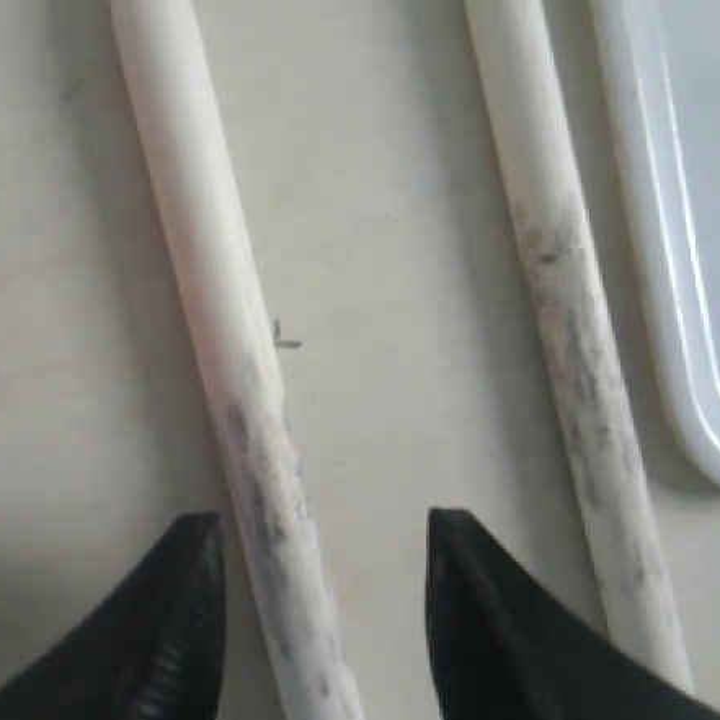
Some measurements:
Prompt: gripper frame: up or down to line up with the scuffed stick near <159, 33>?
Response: Shift up.

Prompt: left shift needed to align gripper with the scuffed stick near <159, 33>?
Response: yep

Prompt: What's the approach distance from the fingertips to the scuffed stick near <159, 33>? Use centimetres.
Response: 5.0 cm or so.

